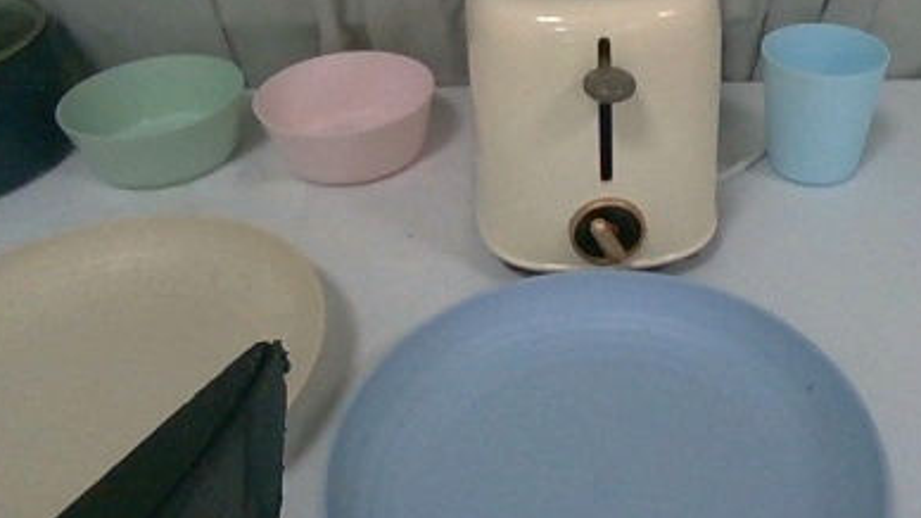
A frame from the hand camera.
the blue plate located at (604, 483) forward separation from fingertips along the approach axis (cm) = 19.6
